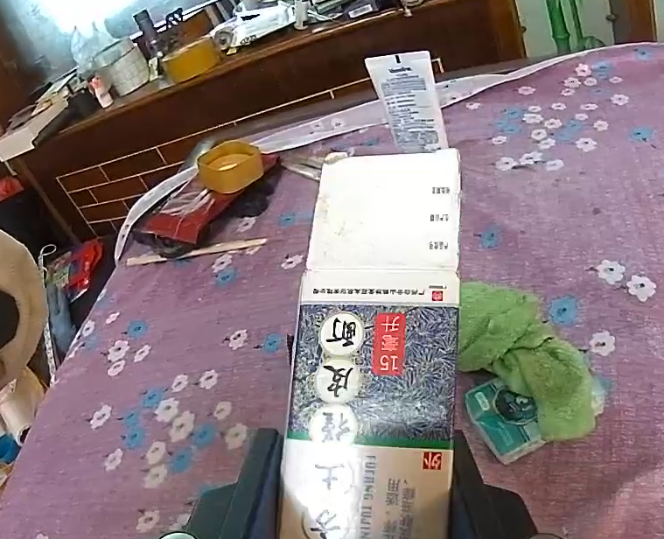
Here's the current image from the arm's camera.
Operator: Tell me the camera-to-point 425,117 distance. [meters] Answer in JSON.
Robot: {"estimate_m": 0.443}
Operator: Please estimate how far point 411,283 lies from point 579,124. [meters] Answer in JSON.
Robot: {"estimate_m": 0.532}
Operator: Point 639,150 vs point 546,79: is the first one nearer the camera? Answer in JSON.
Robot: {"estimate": true}
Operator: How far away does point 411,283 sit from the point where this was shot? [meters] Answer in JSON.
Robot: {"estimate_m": 0.112}
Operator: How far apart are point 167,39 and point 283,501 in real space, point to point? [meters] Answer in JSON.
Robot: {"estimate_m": 1.151}
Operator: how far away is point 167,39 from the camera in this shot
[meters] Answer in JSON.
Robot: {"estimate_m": 1.051}
